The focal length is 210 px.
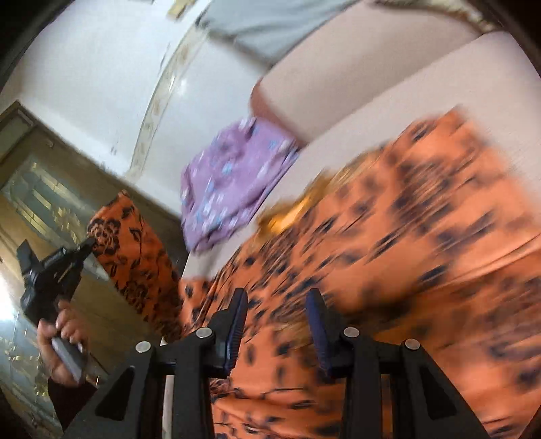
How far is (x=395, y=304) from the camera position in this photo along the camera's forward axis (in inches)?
5.07

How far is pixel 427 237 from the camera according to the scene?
0.121m

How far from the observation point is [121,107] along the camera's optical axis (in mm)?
702

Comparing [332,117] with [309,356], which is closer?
[309,356]

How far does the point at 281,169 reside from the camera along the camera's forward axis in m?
0.477

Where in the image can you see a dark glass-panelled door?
(44, 196)

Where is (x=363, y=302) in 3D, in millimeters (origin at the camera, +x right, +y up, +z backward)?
(70, -51, -146)

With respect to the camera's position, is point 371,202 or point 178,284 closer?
point 371,202

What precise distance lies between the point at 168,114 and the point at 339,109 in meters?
0.789

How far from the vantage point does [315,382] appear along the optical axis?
0.143m

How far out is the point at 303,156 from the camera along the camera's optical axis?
1.487 feet

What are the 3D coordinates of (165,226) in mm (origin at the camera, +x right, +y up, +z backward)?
(-652, 65, -1132)

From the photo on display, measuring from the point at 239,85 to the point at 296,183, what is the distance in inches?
22.25

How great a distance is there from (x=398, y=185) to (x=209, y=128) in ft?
2.881

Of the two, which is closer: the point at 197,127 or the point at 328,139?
the point at 328,139

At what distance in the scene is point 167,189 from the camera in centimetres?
115.1

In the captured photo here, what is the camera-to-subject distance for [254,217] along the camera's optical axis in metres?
0.466

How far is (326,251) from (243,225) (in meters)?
0.314
